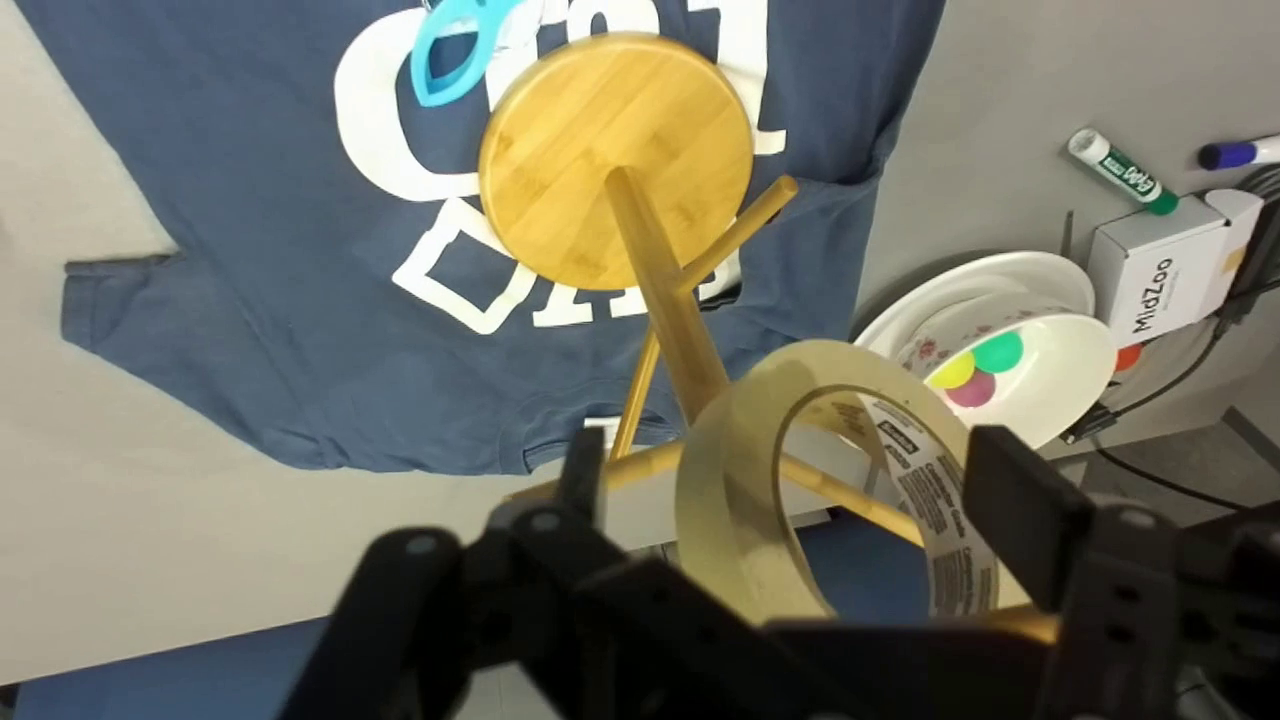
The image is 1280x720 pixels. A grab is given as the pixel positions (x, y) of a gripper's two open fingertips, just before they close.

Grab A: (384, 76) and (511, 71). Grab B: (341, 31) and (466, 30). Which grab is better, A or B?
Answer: A

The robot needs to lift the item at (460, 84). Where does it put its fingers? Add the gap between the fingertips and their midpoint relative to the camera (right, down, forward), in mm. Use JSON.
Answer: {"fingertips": [[388, 60], [502, 77]], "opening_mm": 55, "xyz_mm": [-98, -145, 366]}

